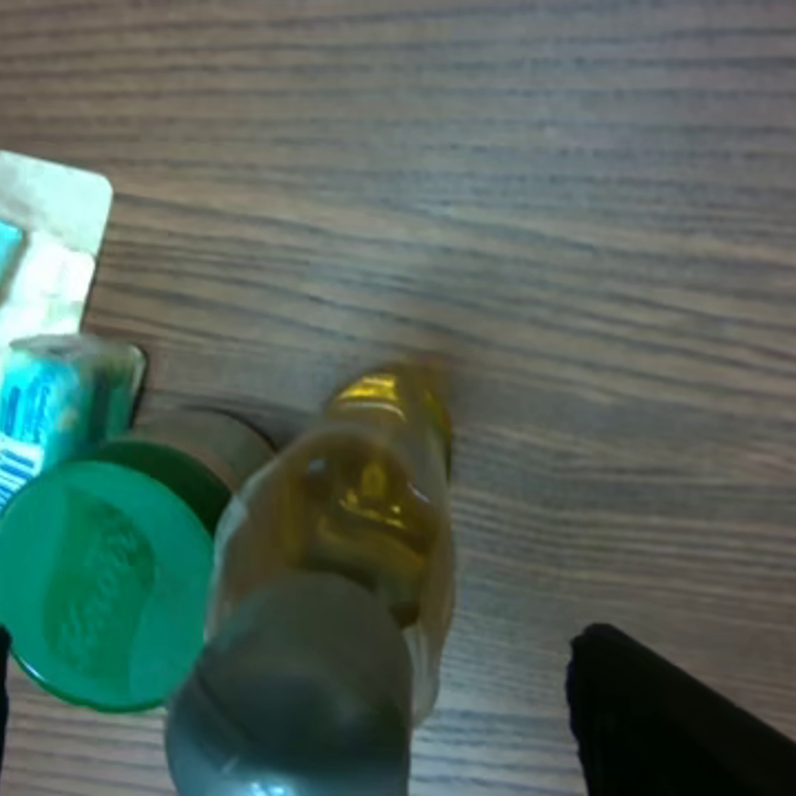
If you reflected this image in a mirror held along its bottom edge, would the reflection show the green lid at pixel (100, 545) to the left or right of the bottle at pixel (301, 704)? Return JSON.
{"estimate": "left"}
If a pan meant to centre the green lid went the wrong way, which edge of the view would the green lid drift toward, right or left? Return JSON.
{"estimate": "left"}
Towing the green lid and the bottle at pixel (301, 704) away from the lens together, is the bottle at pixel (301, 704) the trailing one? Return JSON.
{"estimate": "yes"}
